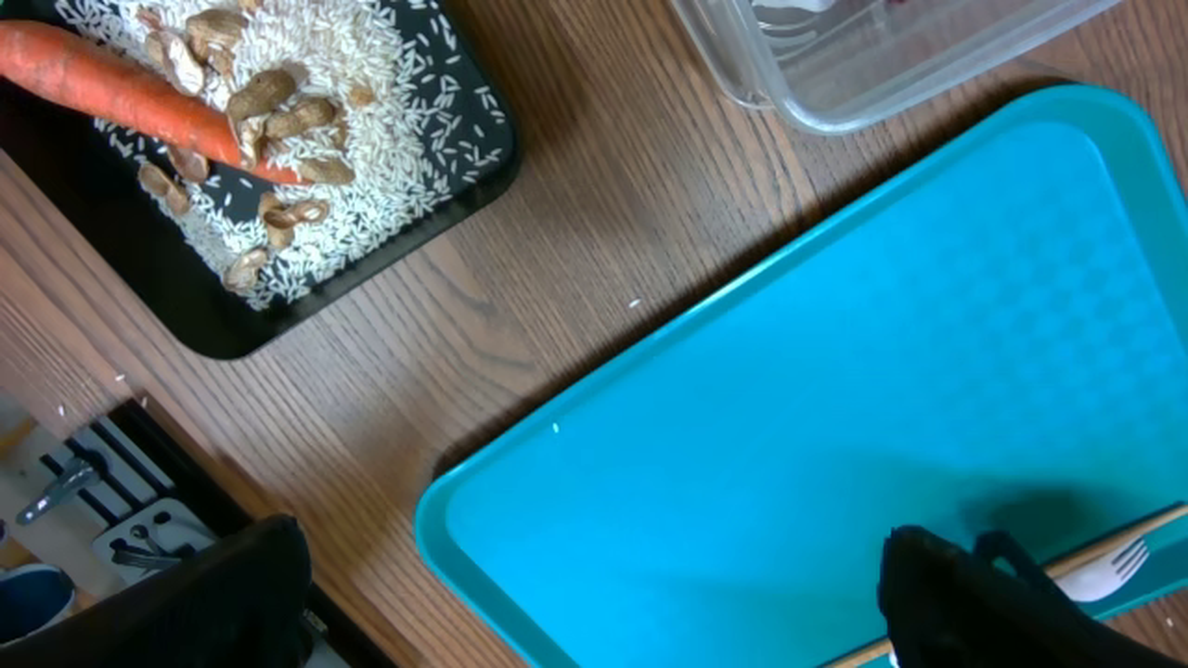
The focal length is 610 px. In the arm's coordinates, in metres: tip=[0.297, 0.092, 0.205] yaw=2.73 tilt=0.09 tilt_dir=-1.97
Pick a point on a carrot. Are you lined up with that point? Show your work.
Carrot: at (67, 71)
Where the gripper would land: (596, 249)
Offset right in the picture ≈ -0.218 m
Offset up in the picture ≈ 0.079 m
Picture right, in the arm's axes = (cos(yaw), sin(yaw)) = (cos(2.73), sin(2.73)) = (-0.916, 0.400)
Picture up, in the arm's axes = (-sin(yaw), cos(yaw)) = (-0.400, -0.916)
Move = offset right · picture right + offset up · picture up = -0.218 · (-0.916, 0.400) + 0.079 · (-0.400, -0.916) = (0.168, -0.160) m
New position = tip + move = (0.297, 0.092) + (0.168, -0.160) = (0.465, -0.068) m
Distance to move = √(0.168² + (-0.160)²) = 0.232 m
Lined up (within 0.02 m)? 0.232 ≥ 0.02, so no
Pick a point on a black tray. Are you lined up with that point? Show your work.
Black tray: at (51, 140)
Where the gripper would land: (596, 249)
Offset right in the picture ≈ -0.249 m
Offset up in the picture ≈ 0.052 m
Picture right, in the arm's axes = (cos(yaw), sin(yaw)) = (cos(2.73), sin(2.73)) = (-0.916, 0.400)
Picture up, in the arm's axes = (-sin(yaw), cos(yaw)) = (-0.400, -0.916)
Move = offset right · picture right + offset up · picture up = -0.249 · (-0.916, 0.400) + 0.052 · (-0.400, -0.916) = (0.207, -0.147) m
New position = tip + move = (0.297, 0.092) + (0.207, -0.147) = (0.504, -0.055) m
Distance to move = √(0.207² + (-0.147)²) = 0.254 m
Lined up (within 0.02 m)? 0.254 ≥ 0.02, so no
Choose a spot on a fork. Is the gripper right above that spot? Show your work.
Fork: at (1099, 578)
Where the gripper would land: (596, 249)
Offset right in the picture ≈ 0.296 m
Offset up in the picture ≈ -0.188 m
Picture right, in the arm's axes = (cos(yaw), sin(yaw)) = (cos(2.73), sin(2.73)) = (-0.916, 0.400)
Picture up, in the arm's axes = (-sin(yaw), cos(yaw)) = (-0.400, -0.916)
Move = offset right · picture right + offset up · picture up = 0.296 · (-0.916, 0.400) + (-0.188) · (-0.400, -0.916) = (-0.196, 0.291) m
New position = tip + move = (0.297, 0.092) + (-0.196, 0.291) = (0.101, 0.383) m
Distance to move = √((-0.196)² + 0.291²) = 0.351 m
Lined up (within 0.02 m)? 0.351 ≥ 0.02, so no
